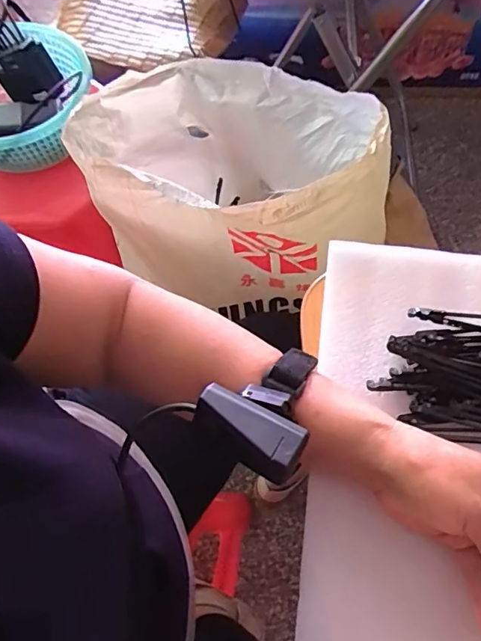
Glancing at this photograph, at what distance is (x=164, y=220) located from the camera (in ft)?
2.08

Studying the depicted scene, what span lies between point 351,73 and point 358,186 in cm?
46.5

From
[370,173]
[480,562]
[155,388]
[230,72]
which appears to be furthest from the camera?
[230,72]

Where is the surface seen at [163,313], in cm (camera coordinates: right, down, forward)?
(-5.0, -0.3, 34.7)

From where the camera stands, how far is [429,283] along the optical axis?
39.4 centimetres

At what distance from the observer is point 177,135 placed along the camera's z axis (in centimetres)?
82.3

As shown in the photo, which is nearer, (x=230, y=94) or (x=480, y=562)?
(x=480, y=562)

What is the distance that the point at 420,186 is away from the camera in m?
1.34

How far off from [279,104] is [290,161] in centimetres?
7.9

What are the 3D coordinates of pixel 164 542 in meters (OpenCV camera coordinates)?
(-0.063, 0.195, 0.413)

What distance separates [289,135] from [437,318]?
458mm

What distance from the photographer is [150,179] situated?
581 millimetres

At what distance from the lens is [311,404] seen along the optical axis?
1.010ft

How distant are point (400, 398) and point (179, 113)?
0.61 meters

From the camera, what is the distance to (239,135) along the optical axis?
30.65 inches

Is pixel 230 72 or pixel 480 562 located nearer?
pixel 480 562

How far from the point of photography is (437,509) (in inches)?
10.47

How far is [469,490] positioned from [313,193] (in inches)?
14.35

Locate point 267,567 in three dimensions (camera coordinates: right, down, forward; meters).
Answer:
(0.061, 0.513, 0.952)

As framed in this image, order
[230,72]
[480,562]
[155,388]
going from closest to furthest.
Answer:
[480,562] → [155,388] → [230,72]

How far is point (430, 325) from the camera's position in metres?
0.36

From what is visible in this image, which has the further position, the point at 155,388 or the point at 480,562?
the point at 155,388

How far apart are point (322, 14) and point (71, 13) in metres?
0.56
